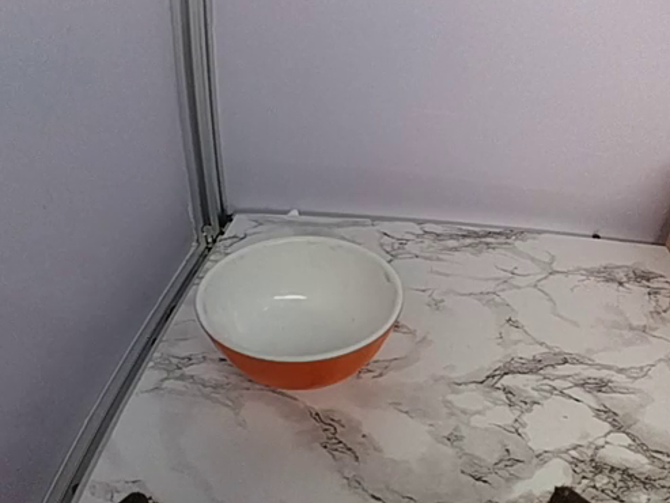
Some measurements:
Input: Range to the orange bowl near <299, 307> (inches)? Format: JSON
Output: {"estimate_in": 11.7}
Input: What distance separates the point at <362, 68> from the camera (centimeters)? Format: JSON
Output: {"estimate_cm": 41.9}
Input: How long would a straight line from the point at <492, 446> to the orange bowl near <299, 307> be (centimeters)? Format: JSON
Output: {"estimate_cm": 14.9}
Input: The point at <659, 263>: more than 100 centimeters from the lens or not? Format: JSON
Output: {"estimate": false}
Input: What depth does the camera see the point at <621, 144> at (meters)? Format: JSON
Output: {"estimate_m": 0.412}
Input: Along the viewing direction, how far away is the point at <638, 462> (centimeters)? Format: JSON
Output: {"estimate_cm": 20.6}
